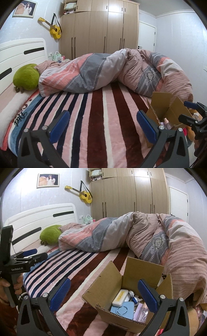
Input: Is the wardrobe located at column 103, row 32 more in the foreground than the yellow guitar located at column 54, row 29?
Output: no
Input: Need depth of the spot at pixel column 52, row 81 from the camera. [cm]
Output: approx. 49.2 cm
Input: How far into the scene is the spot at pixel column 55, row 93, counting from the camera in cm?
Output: approx. 56.0 cm
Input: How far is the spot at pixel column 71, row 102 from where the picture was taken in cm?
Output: approx. 50.1 cm
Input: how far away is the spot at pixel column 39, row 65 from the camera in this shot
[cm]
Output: approx. 54.9 cm
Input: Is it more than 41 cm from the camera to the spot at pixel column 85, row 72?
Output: yes
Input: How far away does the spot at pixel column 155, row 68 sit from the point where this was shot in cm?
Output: approx. 53.8 cm
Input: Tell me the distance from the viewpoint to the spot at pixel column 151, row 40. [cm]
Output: approx. 212.5 cm
